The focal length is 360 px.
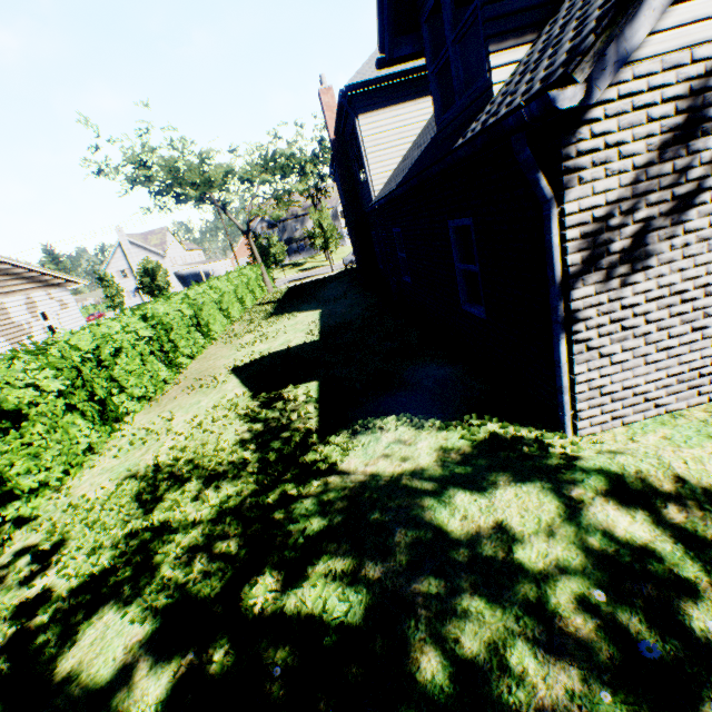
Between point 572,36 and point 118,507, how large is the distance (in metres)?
7.68

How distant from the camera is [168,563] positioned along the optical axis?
3.86 metres

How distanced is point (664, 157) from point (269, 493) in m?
5.40

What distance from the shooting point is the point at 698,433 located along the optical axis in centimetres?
351

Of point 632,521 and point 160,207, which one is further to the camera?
point 160,207

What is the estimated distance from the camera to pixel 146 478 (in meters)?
5.91

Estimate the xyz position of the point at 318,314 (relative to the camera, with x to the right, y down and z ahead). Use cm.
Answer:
(-159, -178, 1523)

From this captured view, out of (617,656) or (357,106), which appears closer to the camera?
(617,656)

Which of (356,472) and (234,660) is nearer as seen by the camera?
(234,660)

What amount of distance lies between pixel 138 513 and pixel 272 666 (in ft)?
11.7

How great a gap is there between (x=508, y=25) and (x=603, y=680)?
234 inches

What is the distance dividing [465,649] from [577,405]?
2.76 metres

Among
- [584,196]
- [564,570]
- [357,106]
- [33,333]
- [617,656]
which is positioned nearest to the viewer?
[617,656]

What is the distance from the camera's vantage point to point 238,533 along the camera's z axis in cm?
393

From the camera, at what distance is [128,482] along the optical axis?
19.6 feet

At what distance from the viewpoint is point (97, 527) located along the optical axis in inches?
199

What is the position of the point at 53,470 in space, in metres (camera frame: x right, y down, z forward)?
(-5.39, 2.03, 6.35)

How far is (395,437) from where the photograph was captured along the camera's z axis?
489cm

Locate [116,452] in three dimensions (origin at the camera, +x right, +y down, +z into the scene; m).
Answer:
(-4.96, 1.99, 7.36)

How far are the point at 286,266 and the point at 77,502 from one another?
57160 millimetres

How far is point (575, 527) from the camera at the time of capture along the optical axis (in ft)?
9.18

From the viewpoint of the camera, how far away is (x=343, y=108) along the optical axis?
1227cm

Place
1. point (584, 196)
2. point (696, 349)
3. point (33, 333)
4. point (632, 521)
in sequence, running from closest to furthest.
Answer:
point (632, 521) < point (584, 196) < point (696, 349) < point (33, 333)
